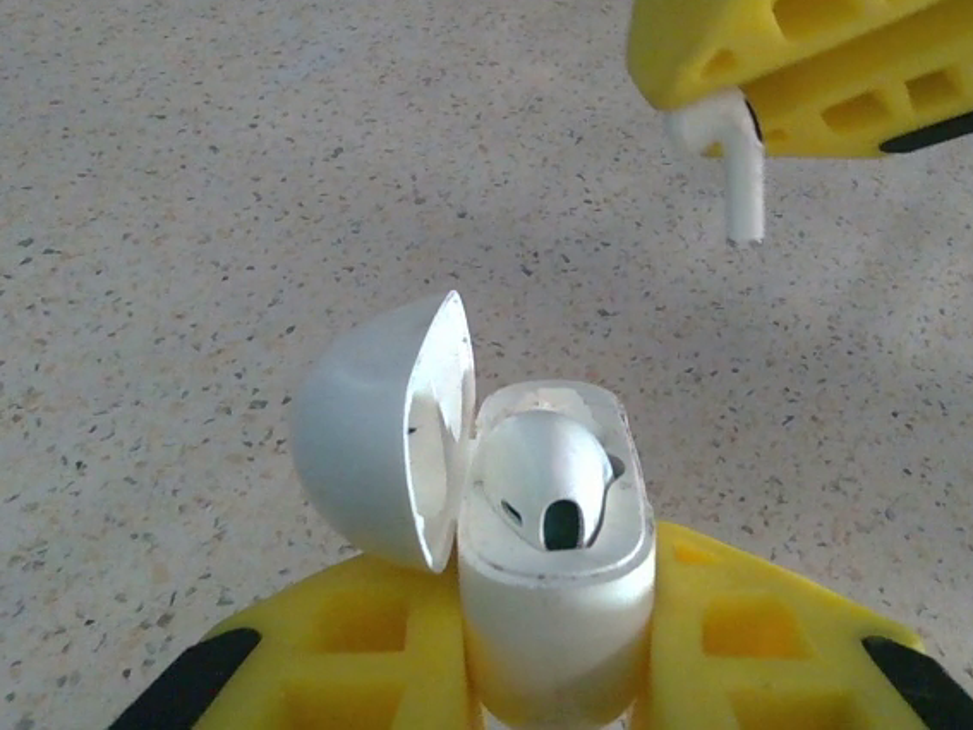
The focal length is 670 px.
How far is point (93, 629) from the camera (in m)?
0.148
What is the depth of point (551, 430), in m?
0.069
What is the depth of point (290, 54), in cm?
31.3
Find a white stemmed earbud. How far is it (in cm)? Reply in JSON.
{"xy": [738, 181], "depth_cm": 10.8}
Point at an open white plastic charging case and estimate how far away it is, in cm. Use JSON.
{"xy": [567, 593], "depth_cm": 5.8}
